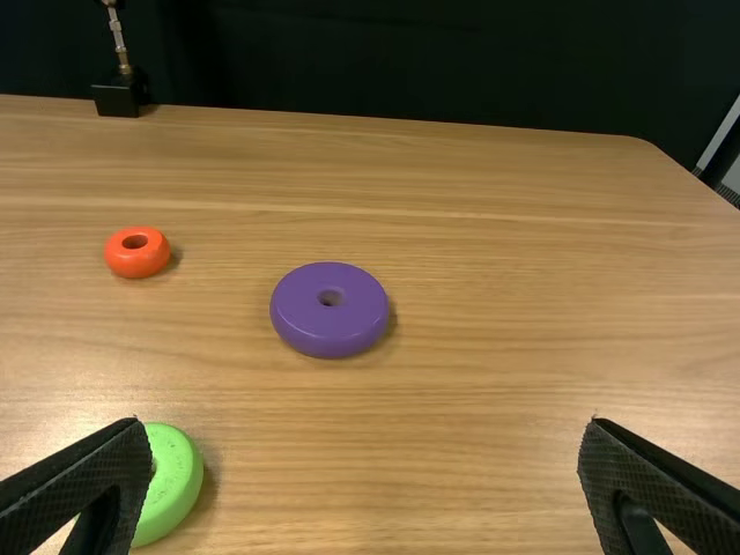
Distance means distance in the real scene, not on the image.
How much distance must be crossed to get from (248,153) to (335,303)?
0.851 feet

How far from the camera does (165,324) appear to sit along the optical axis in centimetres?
28.9

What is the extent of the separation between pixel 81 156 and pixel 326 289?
324 mm

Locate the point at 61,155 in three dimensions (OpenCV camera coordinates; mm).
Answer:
(-301, -124, 444)

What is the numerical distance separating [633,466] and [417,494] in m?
0.164

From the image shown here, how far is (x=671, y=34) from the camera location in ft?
2.038

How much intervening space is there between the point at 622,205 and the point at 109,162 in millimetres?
527

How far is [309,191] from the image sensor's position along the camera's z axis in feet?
1.416

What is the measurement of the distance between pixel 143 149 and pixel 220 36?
0.258 metres

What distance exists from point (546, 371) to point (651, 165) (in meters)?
0.415

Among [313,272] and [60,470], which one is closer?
[60,470]

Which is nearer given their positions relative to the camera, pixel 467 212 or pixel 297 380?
pixel 297 380

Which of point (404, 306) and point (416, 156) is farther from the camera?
point (416, 156)

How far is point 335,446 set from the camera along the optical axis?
0.773 ft

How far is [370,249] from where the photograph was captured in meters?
0.371

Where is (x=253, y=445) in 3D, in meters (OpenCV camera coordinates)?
(-0.056, 0.086, 0.232)

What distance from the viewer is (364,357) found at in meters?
0.283

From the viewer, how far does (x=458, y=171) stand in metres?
0.493

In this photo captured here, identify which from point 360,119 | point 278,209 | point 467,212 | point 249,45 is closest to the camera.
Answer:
point 278,209

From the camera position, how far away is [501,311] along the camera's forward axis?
32.7 cm

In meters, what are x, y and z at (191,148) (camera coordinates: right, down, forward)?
(-0.183, -0.140, 0.478)

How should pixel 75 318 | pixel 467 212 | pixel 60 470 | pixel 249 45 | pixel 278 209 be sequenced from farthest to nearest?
pixel 249 45, pixel 467 212, pixel 278 209, pixel 75 318, pixel 60 470

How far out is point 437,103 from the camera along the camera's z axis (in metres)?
0.680
